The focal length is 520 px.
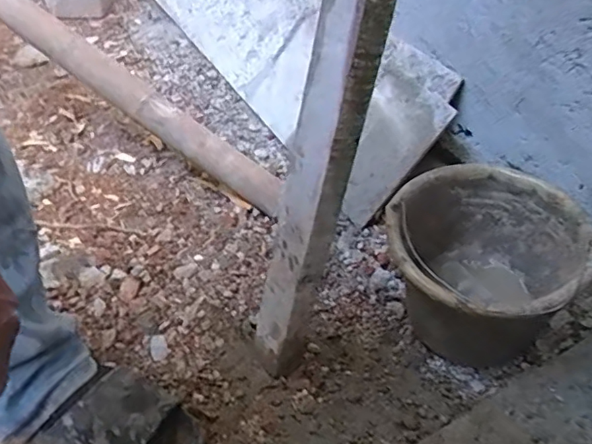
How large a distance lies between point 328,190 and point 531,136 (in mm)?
428

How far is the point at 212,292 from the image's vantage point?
2.617 ft

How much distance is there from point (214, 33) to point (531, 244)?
1.010 metres

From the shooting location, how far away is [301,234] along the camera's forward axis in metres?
0.571

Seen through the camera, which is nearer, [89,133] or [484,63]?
[484,63]

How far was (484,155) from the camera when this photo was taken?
89.8cm

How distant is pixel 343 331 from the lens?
2.444 feet

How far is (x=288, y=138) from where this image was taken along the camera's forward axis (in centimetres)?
110.1

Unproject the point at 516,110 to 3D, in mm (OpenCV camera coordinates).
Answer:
(341, -172, 799)

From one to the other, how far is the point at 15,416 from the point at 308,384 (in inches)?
12.93

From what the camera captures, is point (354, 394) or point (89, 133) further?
point (89, 133)

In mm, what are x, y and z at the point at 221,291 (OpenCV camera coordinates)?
(-113, 106, 798)

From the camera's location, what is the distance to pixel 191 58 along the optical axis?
4.658ft

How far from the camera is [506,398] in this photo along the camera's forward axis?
59.8cm

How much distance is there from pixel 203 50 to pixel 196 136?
0.594 metres

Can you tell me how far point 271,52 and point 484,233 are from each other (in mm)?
691

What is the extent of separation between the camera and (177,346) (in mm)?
727

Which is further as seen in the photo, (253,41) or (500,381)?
(253,41)

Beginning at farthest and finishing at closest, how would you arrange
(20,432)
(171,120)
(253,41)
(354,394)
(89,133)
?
(253,41) > (89,133) > (171,120) > (354,394) > (20,432)

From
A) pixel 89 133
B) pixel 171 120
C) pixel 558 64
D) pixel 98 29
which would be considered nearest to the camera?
pixel 558 64

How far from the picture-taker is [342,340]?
2.393 ft

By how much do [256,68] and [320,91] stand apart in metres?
0.765

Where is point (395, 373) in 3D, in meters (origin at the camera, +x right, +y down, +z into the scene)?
(0.130, 0.198, 0.679)
